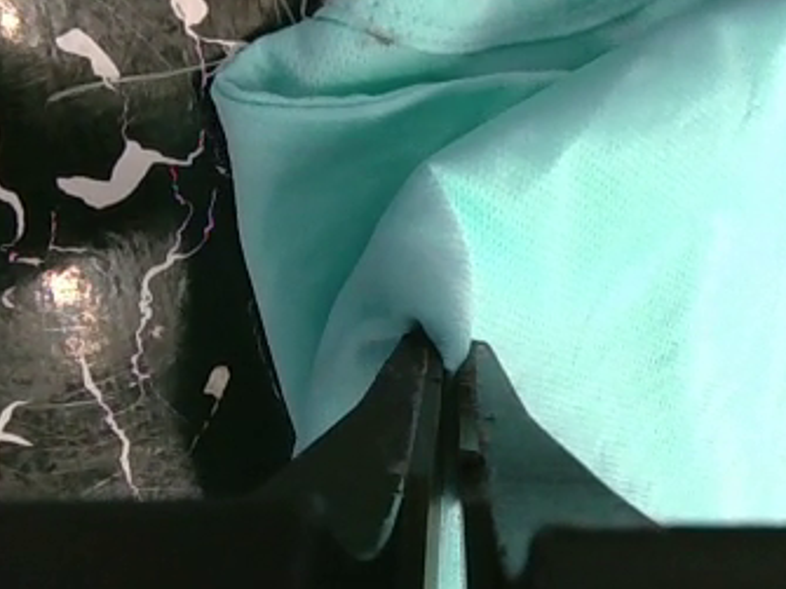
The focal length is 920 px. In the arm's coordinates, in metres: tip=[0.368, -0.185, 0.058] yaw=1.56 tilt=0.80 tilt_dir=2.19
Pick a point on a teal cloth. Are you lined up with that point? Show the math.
Teal cloth: pixel (676, 172)
Where the gripper would land if lowered straight down: (304, 262)
Offset right in the image ≈ 0.062 m
Offset up in the image ≈ 0.017 m
Image right, in the arm's axes = (cos(yaw), sin(yaw)) = (cos(1.56), sin(1.56)) = (0.011, 1.000)
Image up, in the arm's axes = (-sin(yaw), cos(yaw)) = (-1.000, 0.011)
Move = offset right × image right + offset up × image up = 0.062 × (0.011, 1.000) + 0.017 × (-1.000, 0.011) = (-0.016, 0.062) m
New position = tip + move = (0.368, -0.185) + (-0.016, 0.062) = (0.352, -0.123) m
Distance to move = √((-0.016)² + 0.062²) = 0.064 m
Lined up (within 0.02 m)? 0.064 ≥ 0.02, so no
